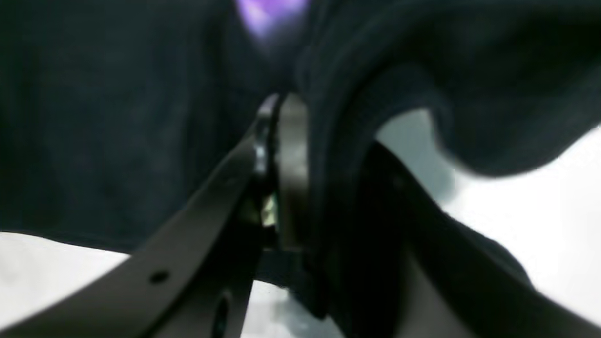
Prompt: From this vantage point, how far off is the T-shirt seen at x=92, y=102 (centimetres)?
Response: 23.3cm

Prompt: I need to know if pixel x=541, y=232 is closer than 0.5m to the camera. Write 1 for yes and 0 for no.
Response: 1

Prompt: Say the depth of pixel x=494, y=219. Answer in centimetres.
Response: 22.3cm

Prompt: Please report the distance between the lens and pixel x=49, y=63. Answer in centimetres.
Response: 23.6cm

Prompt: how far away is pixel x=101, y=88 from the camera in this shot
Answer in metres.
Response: 0.232m

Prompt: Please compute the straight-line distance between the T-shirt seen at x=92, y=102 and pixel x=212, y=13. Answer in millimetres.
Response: 99mm

